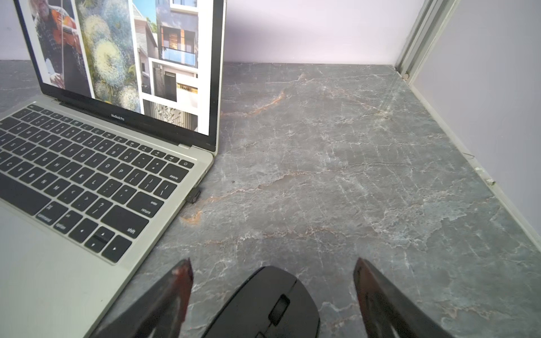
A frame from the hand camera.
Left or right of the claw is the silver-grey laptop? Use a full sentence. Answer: Relative to the gripper, the silver-grey laptop is on the left.
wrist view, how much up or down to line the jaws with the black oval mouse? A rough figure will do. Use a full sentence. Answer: From the hand camera's perspective, the black oval mouse is offset from the gripper centerline by 4 cm down.
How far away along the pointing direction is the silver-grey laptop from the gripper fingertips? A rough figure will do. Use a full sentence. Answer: In the gripper's forward direction, the gap from the tips to the silver-grey laptop measures 14 cm.
